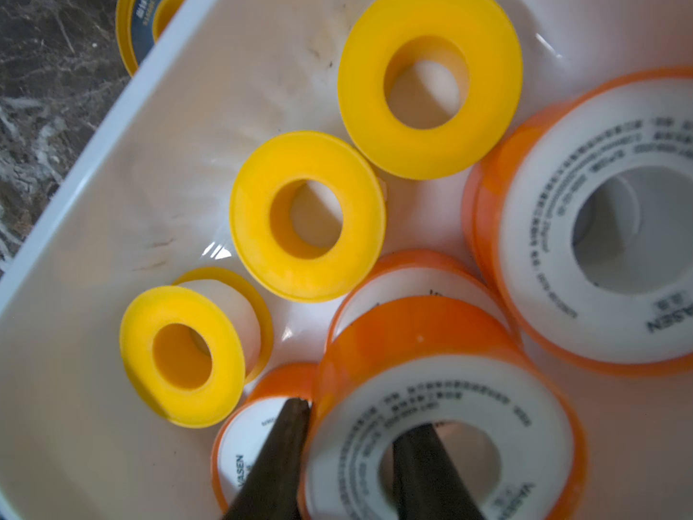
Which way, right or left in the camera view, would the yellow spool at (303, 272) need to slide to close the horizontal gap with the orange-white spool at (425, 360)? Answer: right
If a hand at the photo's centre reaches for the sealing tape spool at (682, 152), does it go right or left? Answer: right
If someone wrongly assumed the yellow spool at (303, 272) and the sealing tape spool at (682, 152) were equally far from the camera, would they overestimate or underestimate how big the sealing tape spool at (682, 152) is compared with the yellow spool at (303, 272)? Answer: overestimate
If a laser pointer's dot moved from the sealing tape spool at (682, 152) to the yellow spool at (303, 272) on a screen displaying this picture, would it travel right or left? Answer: left
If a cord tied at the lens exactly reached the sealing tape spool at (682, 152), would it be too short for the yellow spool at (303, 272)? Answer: yes
